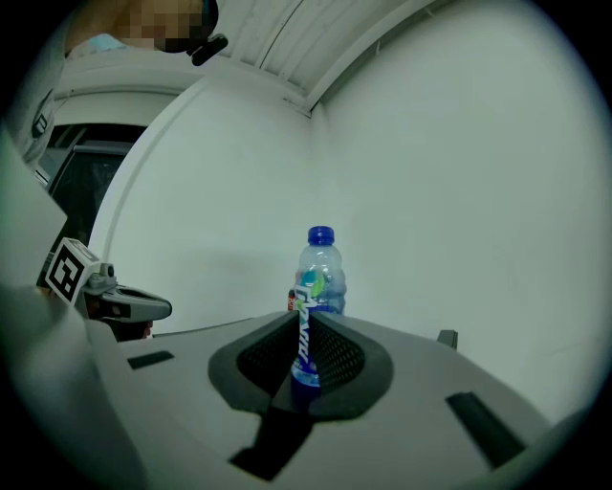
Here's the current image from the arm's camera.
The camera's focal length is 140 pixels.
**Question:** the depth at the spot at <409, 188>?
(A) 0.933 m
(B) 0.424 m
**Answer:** B

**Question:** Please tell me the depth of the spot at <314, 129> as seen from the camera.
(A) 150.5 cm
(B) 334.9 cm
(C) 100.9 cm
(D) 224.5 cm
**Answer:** C

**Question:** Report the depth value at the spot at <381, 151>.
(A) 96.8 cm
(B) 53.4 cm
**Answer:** B

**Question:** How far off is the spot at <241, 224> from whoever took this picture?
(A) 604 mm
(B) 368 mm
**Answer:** A

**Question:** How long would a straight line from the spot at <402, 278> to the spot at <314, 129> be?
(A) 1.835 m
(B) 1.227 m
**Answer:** B

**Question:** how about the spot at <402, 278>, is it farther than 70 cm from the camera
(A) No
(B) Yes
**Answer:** A

